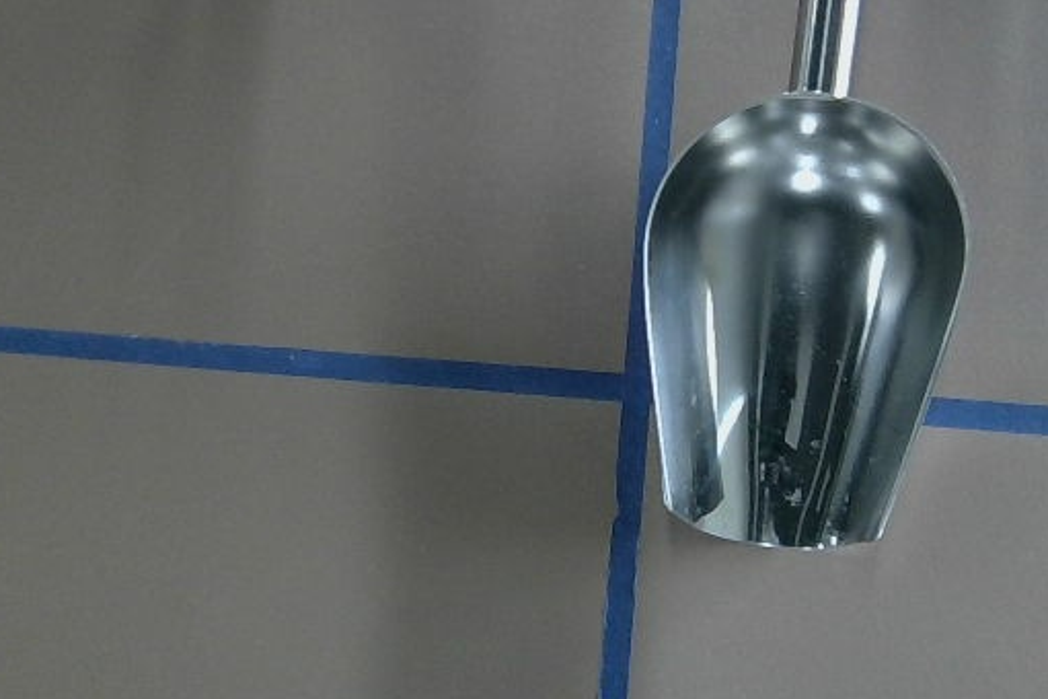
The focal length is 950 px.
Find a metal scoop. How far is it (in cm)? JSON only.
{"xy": [806, 233], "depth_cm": 29.6}
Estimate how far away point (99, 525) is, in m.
0.351
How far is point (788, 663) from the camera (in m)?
0.322
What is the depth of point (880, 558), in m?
0.321
